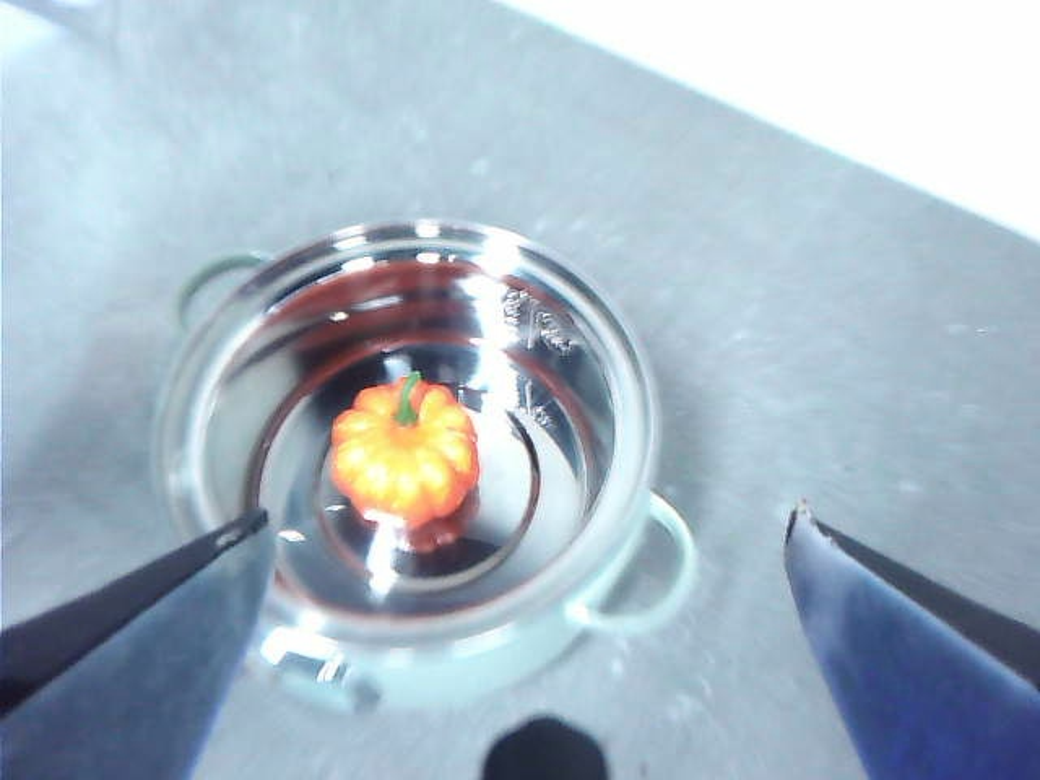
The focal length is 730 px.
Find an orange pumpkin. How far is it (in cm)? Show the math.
Location: (405, 450)
Opposite edges: (366, 520), (453, 395)
Span in the image = √((453 - 366)² + (520 - 395)²) = 152 px
Physical span ≈ 8.0 cm
Depth = focal length × physical span / span in the image = 730 × 8.0 / 152 = 38.4 cm
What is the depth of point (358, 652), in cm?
30.1
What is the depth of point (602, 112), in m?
0.658
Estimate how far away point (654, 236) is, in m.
0.591
